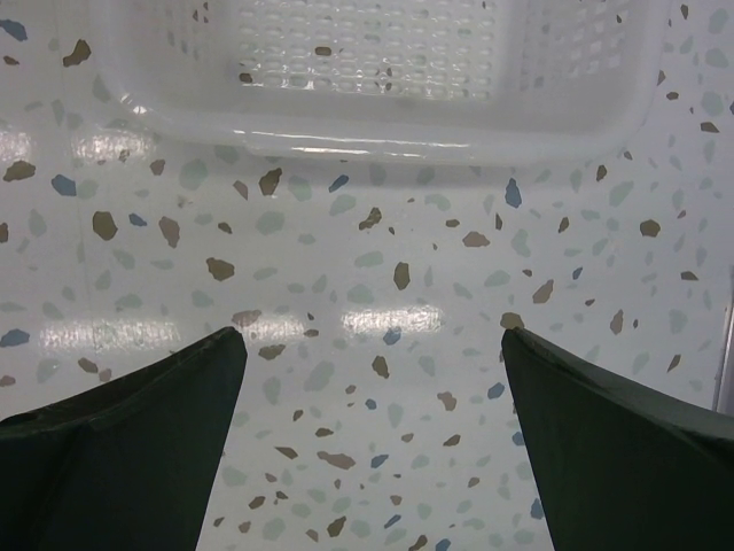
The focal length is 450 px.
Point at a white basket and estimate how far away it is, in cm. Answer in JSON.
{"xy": [437, 80], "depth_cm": 30.9}
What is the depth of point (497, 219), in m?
0.34
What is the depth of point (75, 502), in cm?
6.7
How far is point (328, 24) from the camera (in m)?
0.29
